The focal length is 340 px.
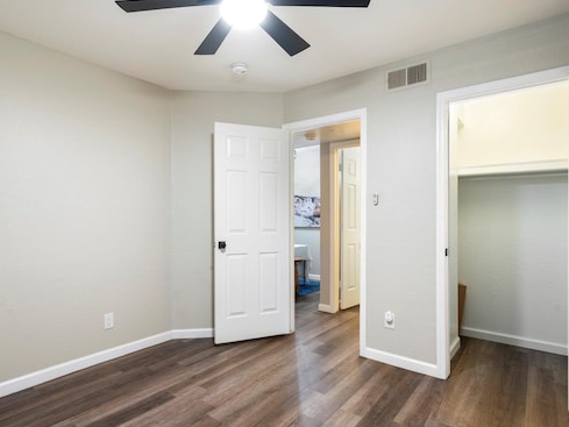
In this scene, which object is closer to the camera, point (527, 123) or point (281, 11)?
point (281, 11)

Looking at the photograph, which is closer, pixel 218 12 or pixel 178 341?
pixel 218 12

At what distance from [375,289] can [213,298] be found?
1612 mm

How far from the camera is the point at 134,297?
311 centimetres

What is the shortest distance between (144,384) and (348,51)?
3016 mm

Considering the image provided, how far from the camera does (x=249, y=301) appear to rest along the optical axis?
345 cm

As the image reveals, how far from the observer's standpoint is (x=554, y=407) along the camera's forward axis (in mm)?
2355

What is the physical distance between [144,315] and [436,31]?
11.1 ft

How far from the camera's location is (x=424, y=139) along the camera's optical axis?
2.84 metres

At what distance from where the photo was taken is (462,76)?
2.69 meters

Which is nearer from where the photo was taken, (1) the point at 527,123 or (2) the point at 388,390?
(2) the point at 388,390

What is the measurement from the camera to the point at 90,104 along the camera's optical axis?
2.80 meters

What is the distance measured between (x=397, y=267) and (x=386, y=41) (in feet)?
5.85

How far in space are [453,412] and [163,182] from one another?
9.92 ft

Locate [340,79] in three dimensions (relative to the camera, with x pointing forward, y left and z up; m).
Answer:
(3.28, -0.51, 1.26)

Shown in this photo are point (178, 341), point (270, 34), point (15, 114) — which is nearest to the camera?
point (270, 34)

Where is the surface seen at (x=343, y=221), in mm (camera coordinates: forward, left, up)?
(4687, -781, -110)

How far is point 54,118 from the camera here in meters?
2.56

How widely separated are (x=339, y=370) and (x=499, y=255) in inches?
79.8

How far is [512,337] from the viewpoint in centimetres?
346

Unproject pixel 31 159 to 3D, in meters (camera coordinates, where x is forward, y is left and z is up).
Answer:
(2.43, 1.90, 0.40)

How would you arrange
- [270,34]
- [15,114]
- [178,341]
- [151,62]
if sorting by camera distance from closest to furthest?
1. [270,34]
2. [15,114]
3. [151,62]
4. [178,341]

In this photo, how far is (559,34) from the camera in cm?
237
